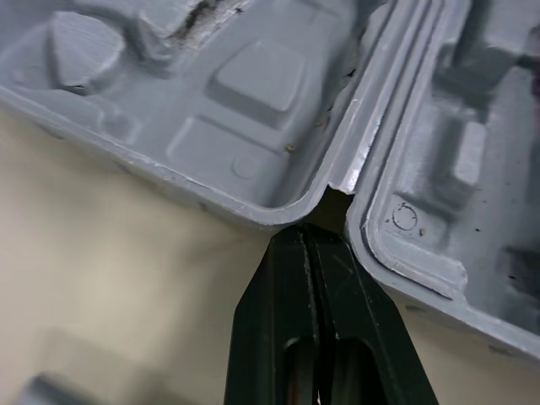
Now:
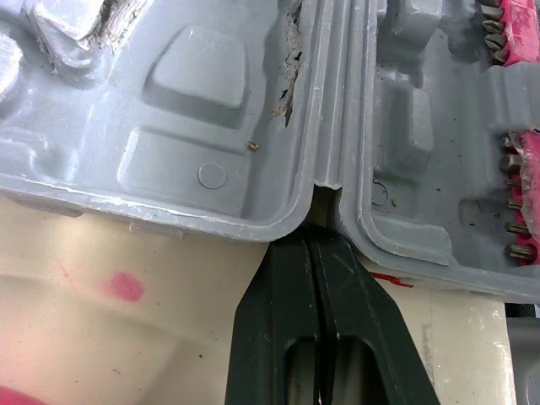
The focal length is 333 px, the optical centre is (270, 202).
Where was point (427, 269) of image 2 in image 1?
moved
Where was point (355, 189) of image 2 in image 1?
moved
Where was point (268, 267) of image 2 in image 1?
on the gripper
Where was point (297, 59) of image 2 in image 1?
moved
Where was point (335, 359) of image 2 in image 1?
on the gripper
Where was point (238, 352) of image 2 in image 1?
on the gripper
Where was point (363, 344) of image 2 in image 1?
on the gripper
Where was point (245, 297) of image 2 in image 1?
on the gripper
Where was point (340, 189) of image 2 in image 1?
moved
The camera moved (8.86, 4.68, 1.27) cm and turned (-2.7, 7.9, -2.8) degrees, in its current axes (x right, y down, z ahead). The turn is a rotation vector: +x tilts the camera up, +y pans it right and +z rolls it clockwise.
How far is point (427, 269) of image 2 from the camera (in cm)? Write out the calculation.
In image 1: it moved, so can't triangulate
Depth ≈ 8.0 cm
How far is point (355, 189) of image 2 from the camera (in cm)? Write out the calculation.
In image 1: it moved, so can't triangulate
Depth ≈ 8.0 cm
